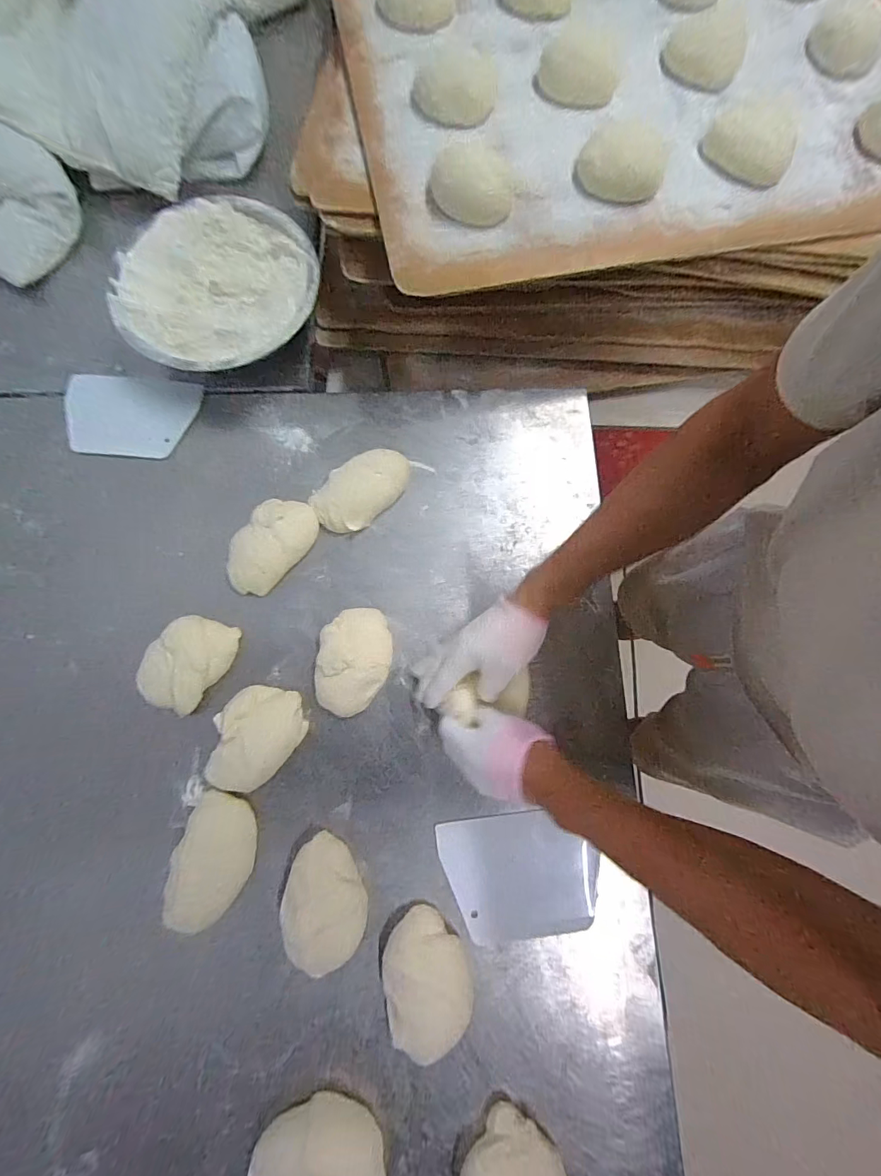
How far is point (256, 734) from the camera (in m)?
0.483
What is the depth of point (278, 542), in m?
0.538
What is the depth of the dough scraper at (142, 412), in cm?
61.8
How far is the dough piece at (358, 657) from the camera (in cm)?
52.3
